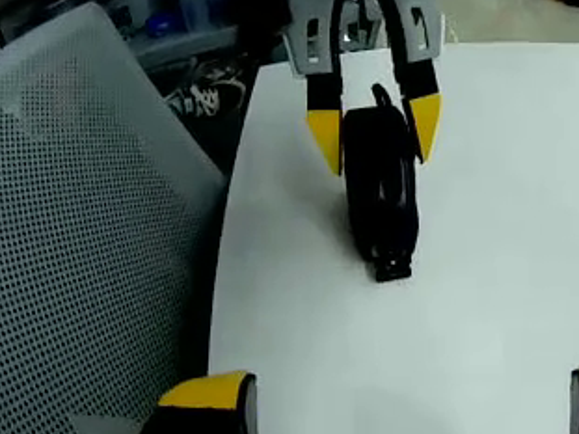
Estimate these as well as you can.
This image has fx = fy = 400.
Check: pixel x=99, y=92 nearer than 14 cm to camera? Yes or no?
no
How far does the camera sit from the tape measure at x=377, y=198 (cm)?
23.9
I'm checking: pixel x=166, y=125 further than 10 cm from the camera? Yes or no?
yes
